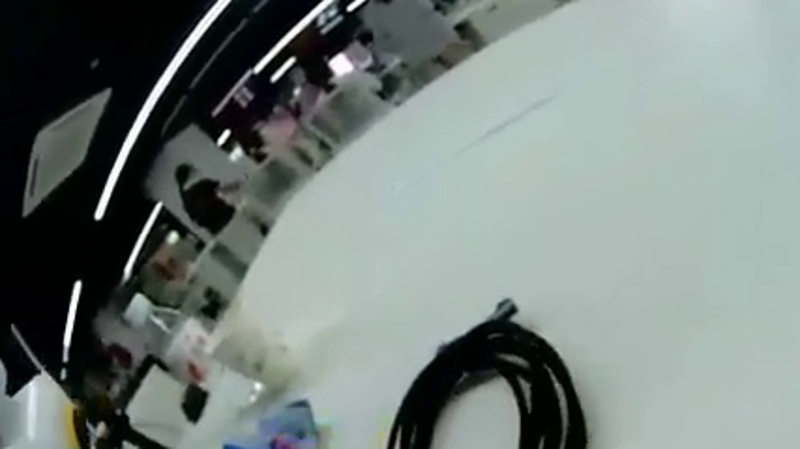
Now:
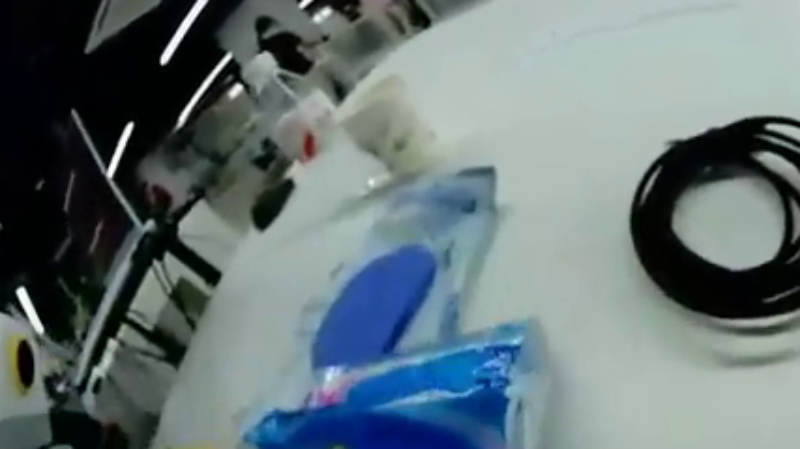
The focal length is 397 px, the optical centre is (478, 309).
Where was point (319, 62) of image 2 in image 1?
[240, 207]
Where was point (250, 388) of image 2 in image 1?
out of view
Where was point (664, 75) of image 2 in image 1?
[458, 242]
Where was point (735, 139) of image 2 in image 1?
[476, 346]
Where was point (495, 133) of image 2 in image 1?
[331, 337]
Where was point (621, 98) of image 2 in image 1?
[419, 283]
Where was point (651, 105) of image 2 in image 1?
[439, 291]
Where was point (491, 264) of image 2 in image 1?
out of view
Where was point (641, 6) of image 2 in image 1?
[466, 133]
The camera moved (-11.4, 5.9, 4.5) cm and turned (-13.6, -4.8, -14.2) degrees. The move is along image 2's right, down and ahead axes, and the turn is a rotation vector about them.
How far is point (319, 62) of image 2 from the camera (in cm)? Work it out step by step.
Match in image 1: (240, 207)
Lens distortion: too large to triangulate
Estimated depth ≈ 254.2 cm
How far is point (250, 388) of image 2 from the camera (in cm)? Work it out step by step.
Match in image 1: out of view, so can't triangulate
Estimated depth ≈ 28.7 cm
